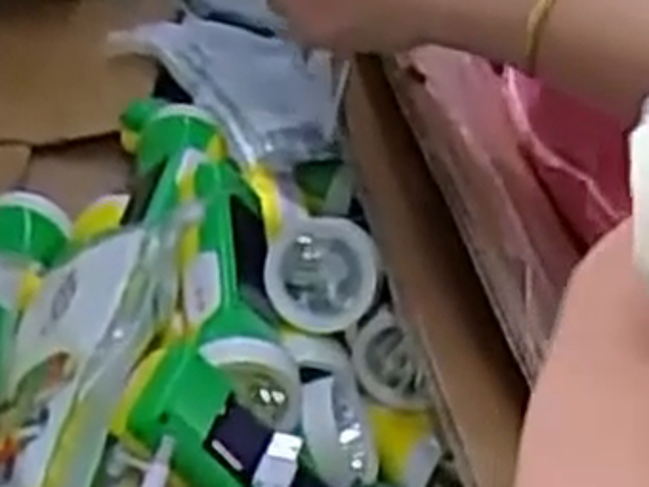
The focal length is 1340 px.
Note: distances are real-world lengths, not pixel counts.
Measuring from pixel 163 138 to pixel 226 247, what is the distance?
0.607ft

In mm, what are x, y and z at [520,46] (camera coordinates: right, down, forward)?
(82, -83, 562)

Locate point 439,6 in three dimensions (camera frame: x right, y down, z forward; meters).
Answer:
(0.048, -0.098, 0.560)

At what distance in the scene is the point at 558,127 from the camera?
2.371ft

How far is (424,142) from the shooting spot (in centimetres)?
64.3

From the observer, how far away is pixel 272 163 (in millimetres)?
732

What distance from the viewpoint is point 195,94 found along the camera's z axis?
0.830 metres

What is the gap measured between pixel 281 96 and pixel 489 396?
0.956ft

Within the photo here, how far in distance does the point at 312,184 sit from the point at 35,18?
32.2cm

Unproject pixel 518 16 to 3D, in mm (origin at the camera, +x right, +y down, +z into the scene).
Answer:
(80, -94, 555)

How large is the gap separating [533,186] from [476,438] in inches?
9.10

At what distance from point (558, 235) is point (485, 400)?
194mm

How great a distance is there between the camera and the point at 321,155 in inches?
28.73

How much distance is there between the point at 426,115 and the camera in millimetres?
654

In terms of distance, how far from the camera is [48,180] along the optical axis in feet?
2.772

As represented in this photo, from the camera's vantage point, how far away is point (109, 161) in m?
0.834

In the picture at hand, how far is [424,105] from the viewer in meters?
0.658
